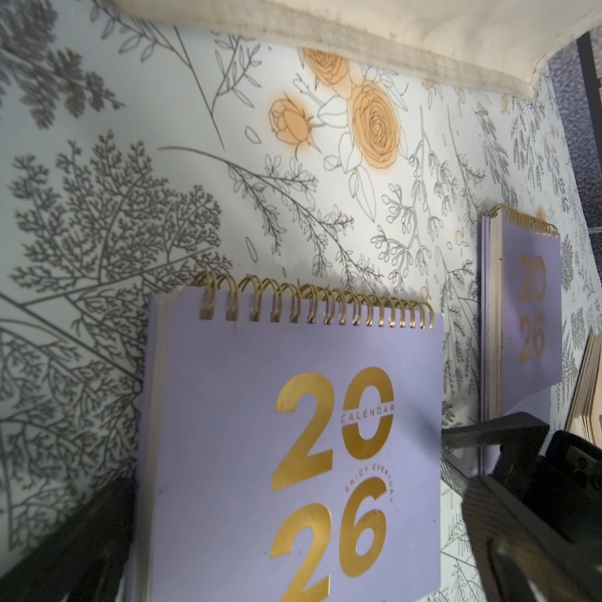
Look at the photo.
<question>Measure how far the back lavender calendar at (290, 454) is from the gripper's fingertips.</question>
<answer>About 1.8 cm.</answer>
